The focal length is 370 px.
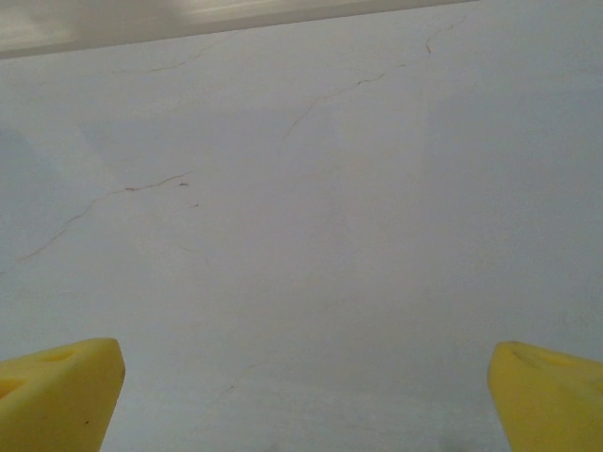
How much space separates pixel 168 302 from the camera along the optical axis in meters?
0.194

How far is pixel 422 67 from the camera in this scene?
282 mm

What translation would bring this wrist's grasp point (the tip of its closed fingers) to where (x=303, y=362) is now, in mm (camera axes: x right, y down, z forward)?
(0, 26, 68)

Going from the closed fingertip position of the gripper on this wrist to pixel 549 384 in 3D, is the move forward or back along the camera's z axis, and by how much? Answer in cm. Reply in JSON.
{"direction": "back", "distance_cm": 2.2}

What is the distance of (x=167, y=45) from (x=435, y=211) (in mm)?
347

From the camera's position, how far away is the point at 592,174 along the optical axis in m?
0.193

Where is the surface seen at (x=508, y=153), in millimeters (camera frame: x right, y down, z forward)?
(121, -42, 213)

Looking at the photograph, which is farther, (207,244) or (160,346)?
(207,244)

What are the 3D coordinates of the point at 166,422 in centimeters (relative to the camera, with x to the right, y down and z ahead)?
(-5.7, 8.4, 15.7)

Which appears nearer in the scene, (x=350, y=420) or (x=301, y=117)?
(x=350, y=420)

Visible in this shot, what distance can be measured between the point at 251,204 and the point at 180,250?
50 mm

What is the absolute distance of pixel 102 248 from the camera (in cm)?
22.8

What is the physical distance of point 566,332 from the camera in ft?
0.488

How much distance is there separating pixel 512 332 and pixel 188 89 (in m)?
0.305

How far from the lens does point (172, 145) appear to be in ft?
0.918

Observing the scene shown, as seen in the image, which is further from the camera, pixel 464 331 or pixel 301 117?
pixel 301 117

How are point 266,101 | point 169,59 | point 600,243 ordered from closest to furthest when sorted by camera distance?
point 600,243 → point 266,101 → point 169,59

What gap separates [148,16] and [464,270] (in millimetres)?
445

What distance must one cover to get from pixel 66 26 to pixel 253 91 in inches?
12.57

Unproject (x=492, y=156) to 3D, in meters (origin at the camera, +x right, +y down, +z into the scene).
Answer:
(0.112, -0.040, 0.213)

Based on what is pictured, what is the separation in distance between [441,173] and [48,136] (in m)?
0.330

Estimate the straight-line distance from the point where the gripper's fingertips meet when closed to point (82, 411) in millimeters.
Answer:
51

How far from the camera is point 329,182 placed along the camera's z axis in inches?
8.89

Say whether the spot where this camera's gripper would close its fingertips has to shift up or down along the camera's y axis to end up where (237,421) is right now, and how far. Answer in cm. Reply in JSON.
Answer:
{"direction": "down", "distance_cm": 4.7}

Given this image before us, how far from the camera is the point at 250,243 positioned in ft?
0.683

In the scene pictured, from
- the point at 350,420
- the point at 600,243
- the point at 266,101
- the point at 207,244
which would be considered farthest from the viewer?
the point at 266,101

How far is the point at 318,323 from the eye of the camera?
171 mm
